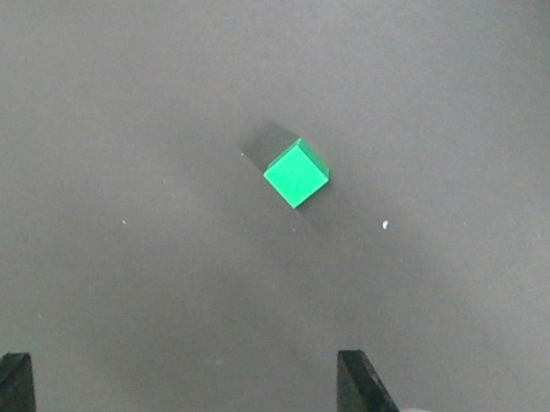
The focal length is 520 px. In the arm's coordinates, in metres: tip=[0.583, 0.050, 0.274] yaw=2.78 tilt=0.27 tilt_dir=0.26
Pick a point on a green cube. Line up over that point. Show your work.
Green cube: pixel (298, 173)
Going straight down, the gripper lands at: (277, 191)
Offset right in the picture ≈ 0.016 m
Offset up in the picture ≈ 0.016 m
Picture right, in the arm's axes = (cos(yaw), sin(yaw)) = (cos(2.78), sin(2.78)) = (-0.935, 0.354)
Picture up, in the arm's axes = (-sin(yaw), cos(yaw)) = (-0.354, -0.935)
Move = offset right × picture right + offset up × picture up = 0.016 × (-0.935, 0.354) + 0.016 × (-0.354, -0.935) = (-0.021, -0.009) m
New position = tip + move = (0.583, 0.050) + (-0.021, -0.009) = (0.562, 0.041) m
Distance to move = √((-0.021)² + (-0.009)²) = 0.023 m
Lined up before moving (within 0.02 m)? 0.023 ≥ 0.02, so no
